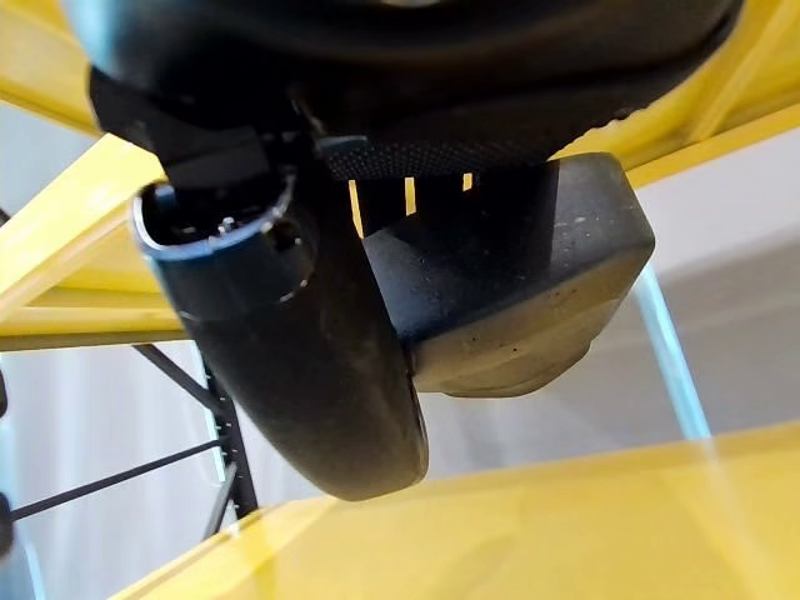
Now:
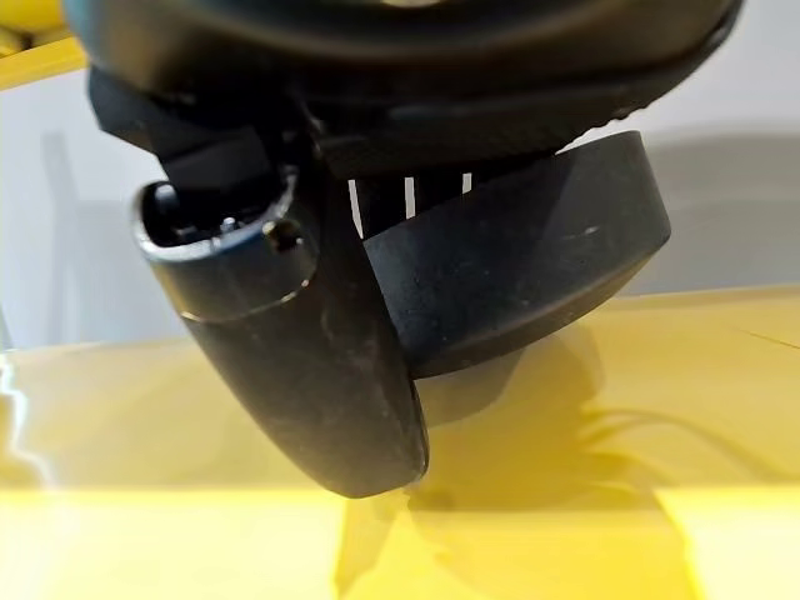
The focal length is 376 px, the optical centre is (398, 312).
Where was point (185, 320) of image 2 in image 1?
on the gripper
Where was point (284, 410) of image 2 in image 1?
on the gripper
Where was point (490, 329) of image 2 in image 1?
moved
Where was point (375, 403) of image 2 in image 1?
on the gripper
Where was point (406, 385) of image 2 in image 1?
on the gripper
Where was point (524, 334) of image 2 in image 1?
on the gripper
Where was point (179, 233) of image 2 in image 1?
on the gripper
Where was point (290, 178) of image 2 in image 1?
on the gripper
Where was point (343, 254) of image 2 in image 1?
on the gripper
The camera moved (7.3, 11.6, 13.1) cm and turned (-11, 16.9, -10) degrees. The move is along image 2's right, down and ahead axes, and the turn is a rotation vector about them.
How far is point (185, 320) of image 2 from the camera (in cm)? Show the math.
In image 1: it moves with the camera, so can't triangulate
Depth ≈ 5.9 cm
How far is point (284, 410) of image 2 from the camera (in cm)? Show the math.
In image 1: it moves with the camera, so can't triangulate
Depth ≈ 6.7 cm
